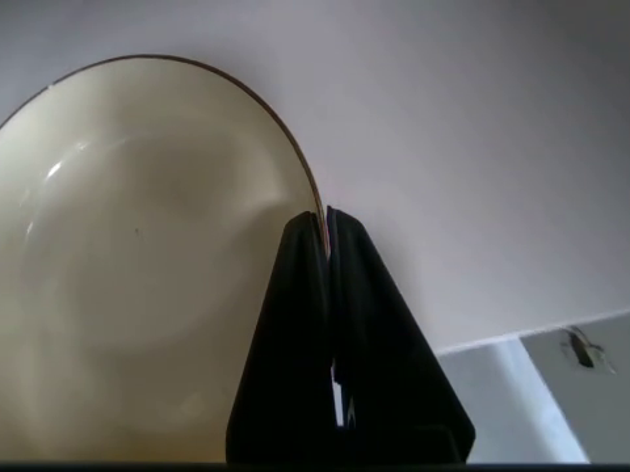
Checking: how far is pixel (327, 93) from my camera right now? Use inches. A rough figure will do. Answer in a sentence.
Along the camera's viewing axis, pixel (327, 93) is 8 inches out.
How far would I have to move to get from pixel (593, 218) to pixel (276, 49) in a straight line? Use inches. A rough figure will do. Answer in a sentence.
The real-world distance between pixel (593, 218) and pixel (276, 49) is approximately 6 inches.
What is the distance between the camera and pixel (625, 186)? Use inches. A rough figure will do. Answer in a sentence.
The camera is separated from pixel (625, 186) by 6 inches.
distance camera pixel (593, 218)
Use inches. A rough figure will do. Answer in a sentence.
Along the camera's viewing axis, pixel (593, 218) is 6 inches out.
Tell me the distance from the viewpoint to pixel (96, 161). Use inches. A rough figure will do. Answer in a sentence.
The z-distance from the camera to pixel (96, 161) is 7 inches.
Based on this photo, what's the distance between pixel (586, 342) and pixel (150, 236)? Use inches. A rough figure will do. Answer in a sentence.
In the real scene, pixel (586, 342) and pixel (150, 236) are separated by 11 inches, point to point.
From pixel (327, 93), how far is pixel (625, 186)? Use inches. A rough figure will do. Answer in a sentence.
The real-world distance between pixel (327, 93) and pixel (625, 186) is approximately 5 inches.
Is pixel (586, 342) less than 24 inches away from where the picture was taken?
yes
